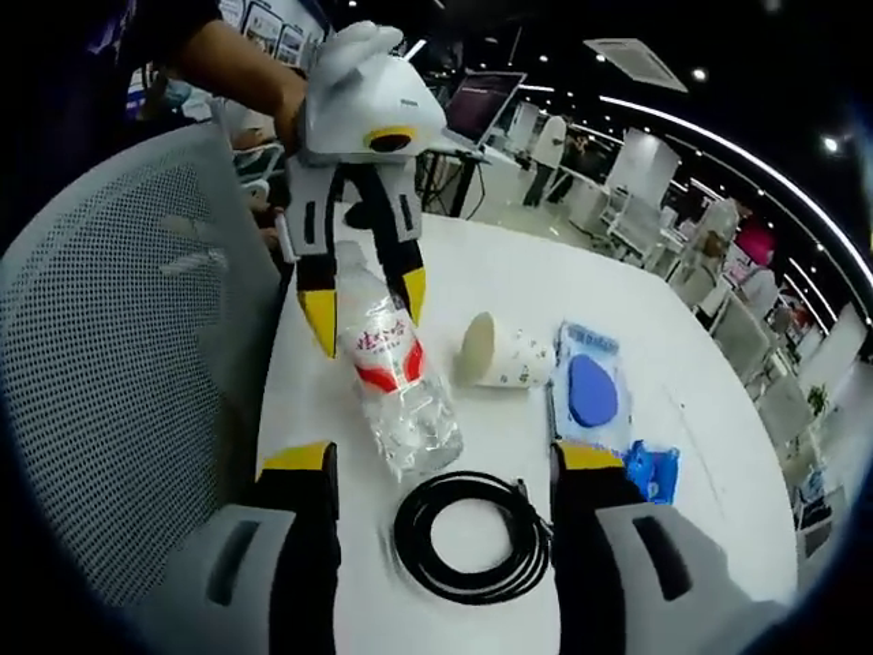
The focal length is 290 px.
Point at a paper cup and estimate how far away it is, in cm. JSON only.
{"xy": [498, 355], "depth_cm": 26.5}
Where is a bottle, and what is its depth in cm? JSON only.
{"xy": [404, 399], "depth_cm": 17.3}
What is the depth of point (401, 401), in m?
0.17
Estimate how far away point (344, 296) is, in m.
0.18
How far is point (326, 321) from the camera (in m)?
0.17
